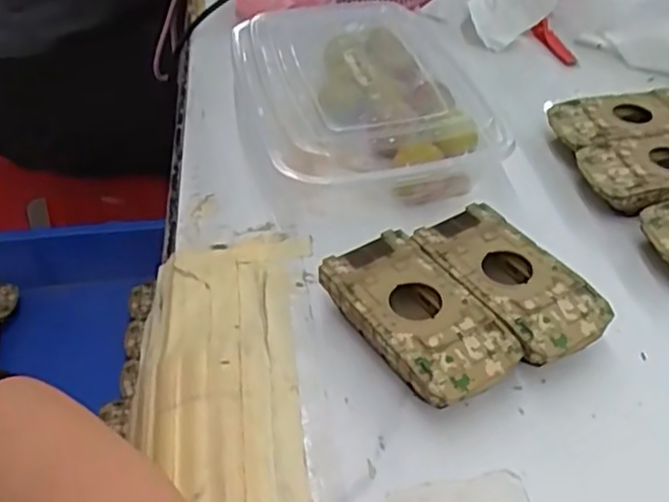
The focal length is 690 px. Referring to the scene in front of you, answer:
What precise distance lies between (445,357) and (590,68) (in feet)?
1.13

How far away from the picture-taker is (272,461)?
28.2 cm

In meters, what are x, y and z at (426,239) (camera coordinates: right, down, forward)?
(0.047, -0.006, 0.349)

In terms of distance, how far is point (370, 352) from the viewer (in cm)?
32.8

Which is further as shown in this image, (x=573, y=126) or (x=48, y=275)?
(x=48, y=275)

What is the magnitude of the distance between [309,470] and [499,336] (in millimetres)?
101

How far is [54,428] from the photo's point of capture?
265 mm

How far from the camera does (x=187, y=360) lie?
31.5 cm

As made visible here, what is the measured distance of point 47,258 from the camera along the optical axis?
750 millimetres

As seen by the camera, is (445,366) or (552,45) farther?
(552,45)

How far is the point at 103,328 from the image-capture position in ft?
2.57

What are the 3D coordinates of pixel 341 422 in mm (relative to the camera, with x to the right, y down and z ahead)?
(3, 74, 299)

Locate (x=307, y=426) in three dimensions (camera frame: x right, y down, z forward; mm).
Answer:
(-12, 75, 297)

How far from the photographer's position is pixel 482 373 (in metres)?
0.29

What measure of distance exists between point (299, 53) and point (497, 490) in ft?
1.11

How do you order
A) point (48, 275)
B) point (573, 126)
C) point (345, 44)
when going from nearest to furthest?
point (573, 126), point (345, 44), point (48, 275)

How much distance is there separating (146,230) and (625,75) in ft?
1.61

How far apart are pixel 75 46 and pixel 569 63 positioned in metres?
0.57

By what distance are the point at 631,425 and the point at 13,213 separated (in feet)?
3.25

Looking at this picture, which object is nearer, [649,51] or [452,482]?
[452,482]

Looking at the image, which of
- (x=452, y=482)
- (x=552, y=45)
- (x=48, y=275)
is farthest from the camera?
(x=48, y=275)

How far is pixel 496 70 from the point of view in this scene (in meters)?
0.53

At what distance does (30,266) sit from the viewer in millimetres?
750
